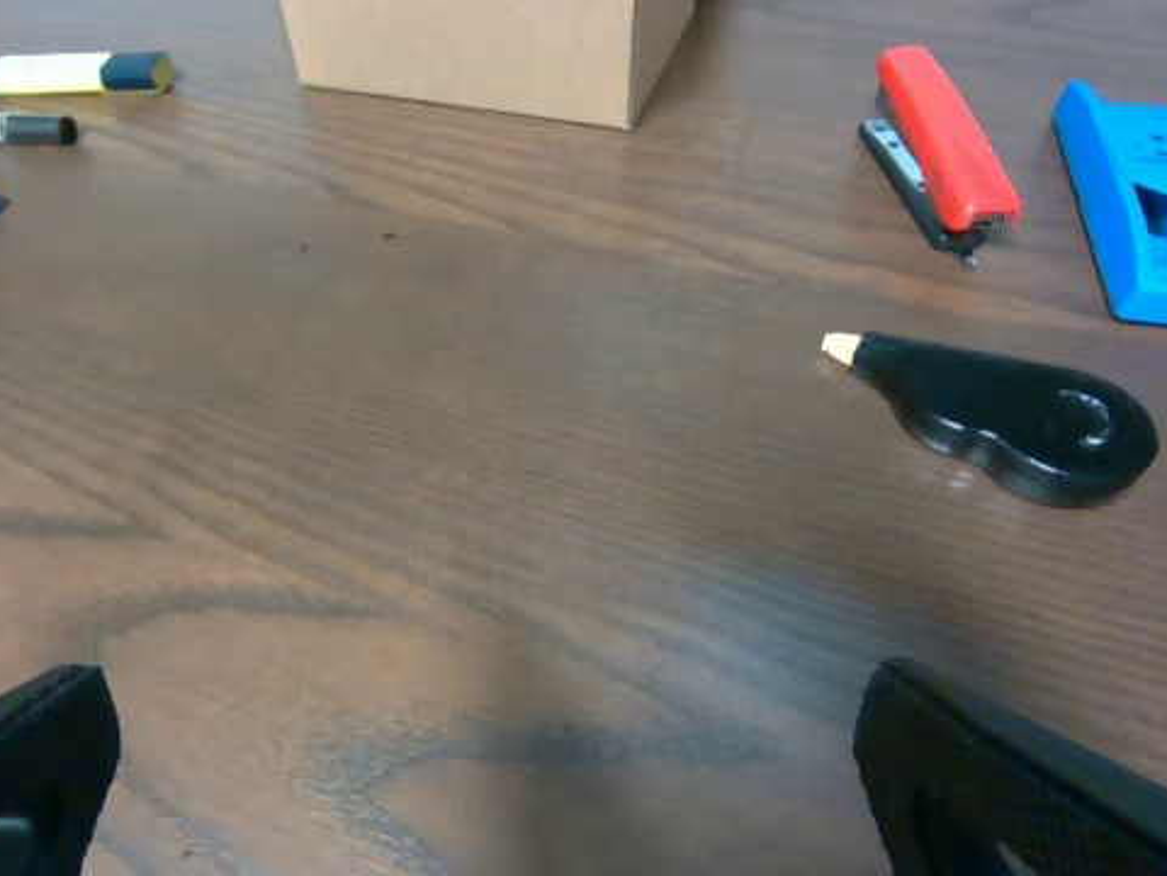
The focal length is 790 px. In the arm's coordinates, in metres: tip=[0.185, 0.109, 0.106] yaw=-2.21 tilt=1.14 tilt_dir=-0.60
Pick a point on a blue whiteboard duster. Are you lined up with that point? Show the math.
Blue whiteboard duster: pixel (1163, 161)
Where the gripper would land, going straight down: below the image
Gap right in the image ≈ 0.251 m
Gap up in the image ≈ 0.236 m
Image right, in the arm's axes = (cos(yaw), sin(yaw)) = (cos(-2.21), sin(-2.21)) = (-0.597, -0.803)
Image up, in the arm's axes = (-sin(yaw), cos(yaw)) = (0.803, -0.597)
Move = gap right * image right + gap up * image up = 0.251 * (-0.597, -0.803) + 0.236 * (0.803, -0.597) = (0.040, -0.342) m
Goal = tip + move = (0.185, 0.109) + (0.040, -0.342) = (0.225, -0.233) m
Distance to move = sqrt(0.040^2 + (-0.342)^2) = 0.344 m
Lined up (within 0.02 m)? 0.344 >= 0.02, so no
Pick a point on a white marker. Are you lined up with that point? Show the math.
White marker: pixel (13, 130)
Where the gripper would land, going straight down: below the image
Gap right in the image ≈ -0.258 m
Gap up in the image ≈ 0.356 m
Image right, in the arm's axes = (cos(yaw), sin(yaw)) = (cos(-2.21), sin(-2.21)) = (-0.597, -0.803)
Image up, in the arm's axes = (-sin(yaw), cos(yaw)) = (0.803, -0.597)
Move = gap right * image right + gap up * image up = -0.258 * (-0.597, -0.803) + 0.356 * (0.803, -0.597) = (0.440, -0.005) m
Goal = tip + move = (0.185, 0.109) + (0.440, -0.005) = (0.625, 0.104) m
Distance to move = sqrt(0.440^2 + (-0.005)^2) = 0.440 m
Lined up (within 0.02 m)? 0.440 >= 0.02, so no
